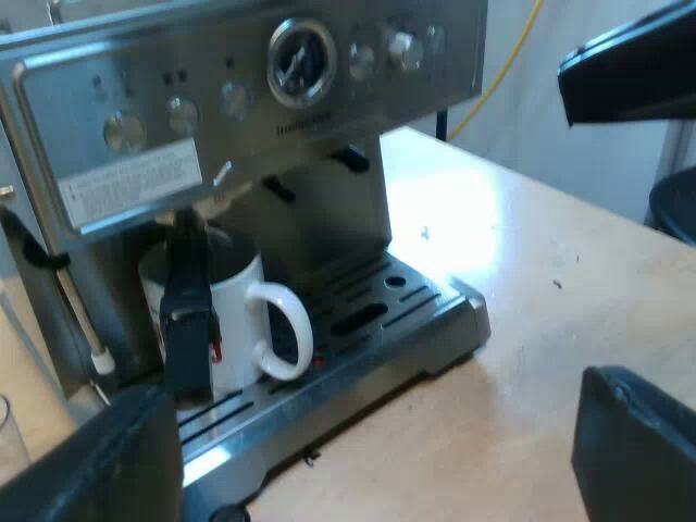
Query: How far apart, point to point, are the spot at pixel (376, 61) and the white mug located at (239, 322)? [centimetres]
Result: Around 19.0 cm.
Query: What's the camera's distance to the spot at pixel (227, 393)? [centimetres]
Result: Around 47.3 cm.
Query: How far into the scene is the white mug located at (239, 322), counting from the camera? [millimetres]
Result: Around 445 mm.
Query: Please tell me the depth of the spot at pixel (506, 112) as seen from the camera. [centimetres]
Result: Around 161.6 cm.
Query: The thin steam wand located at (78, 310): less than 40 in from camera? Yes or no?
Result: Yes.
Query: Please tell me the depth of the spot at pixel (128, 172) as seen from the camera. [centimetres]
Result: Around 32.2 cm.
